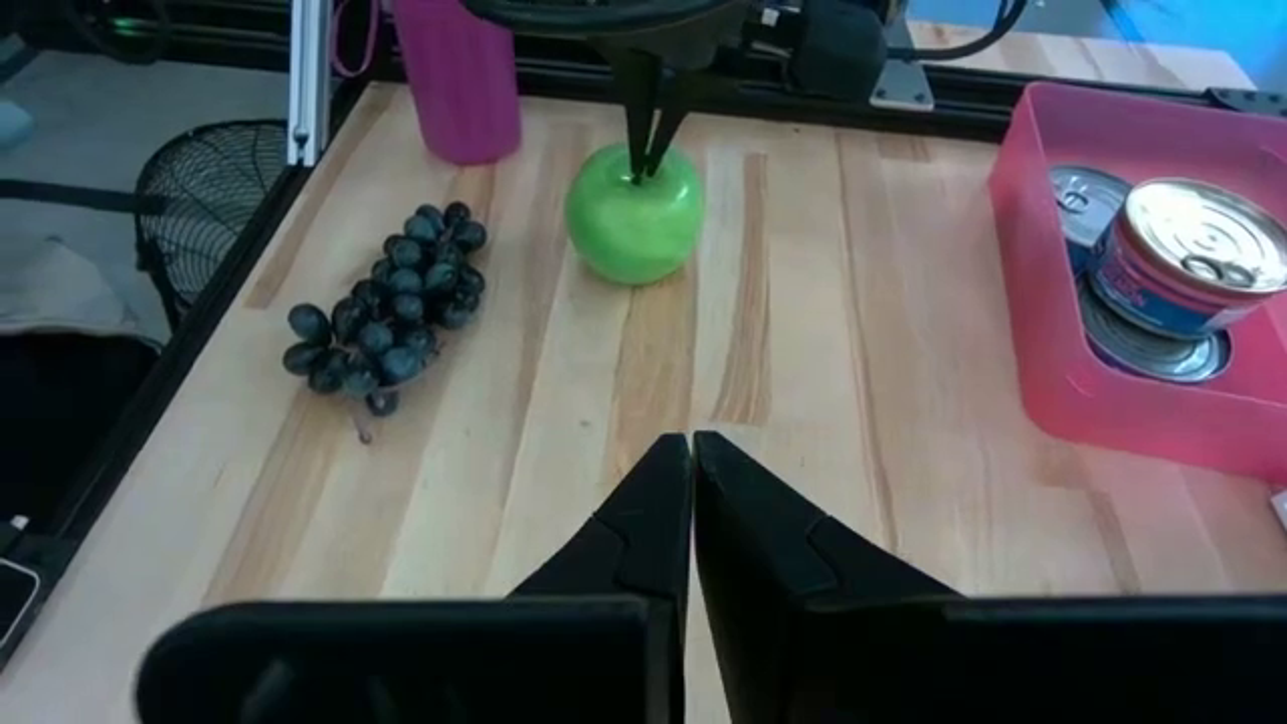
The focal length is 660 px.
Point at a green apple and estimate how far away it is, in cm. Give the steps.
Location: (632, 222)
Edges: (565, 210), (701, 221)
Apparent size = sqrt((701 - 565)**2 + (221 - 210)**2) = 136 px
Physical size ~ 7.7 cm
Distance = focal length * physical size / apparent size = 660 * 7.7 / 136 = 37.4 cm
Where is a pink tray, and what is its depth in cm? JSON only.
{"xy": [1213, 425], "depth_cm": 31.4}
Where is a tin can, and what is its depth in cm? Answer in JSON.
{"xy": [1191, 264], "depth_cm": 32.8}
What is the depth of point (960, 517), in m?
0.325
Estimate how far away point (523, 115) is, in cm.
50.4
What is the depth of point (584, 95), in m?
0.515
